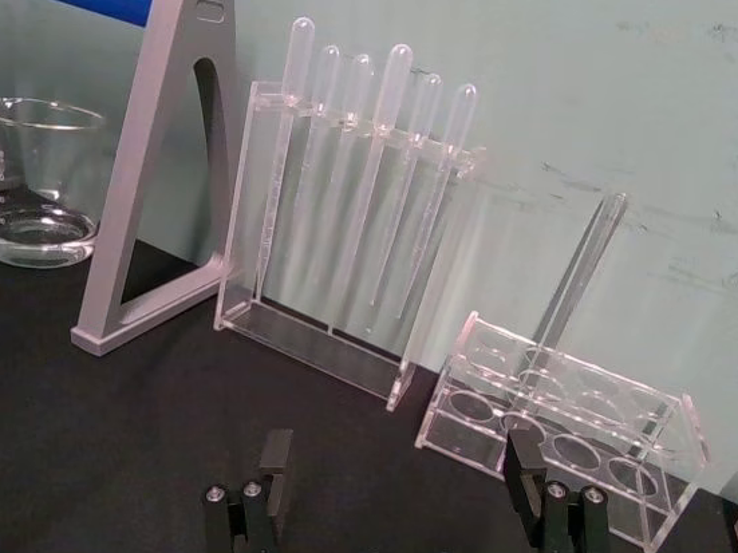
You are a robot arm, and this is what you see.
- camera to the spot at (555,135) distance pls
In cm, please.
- I'd say 34.6 cm.
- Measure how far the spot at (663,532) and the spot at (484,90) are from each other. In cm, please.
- About 29.5 cm.
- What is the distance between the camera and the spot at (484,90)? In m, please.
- Estimated at 0.355 m.
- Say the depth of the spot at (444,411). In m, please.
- Maybe 0.367 m.
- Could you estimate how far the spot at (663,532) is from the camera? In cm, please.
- About 29.9 cm.
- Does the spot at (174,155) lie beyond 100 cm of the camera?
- No.
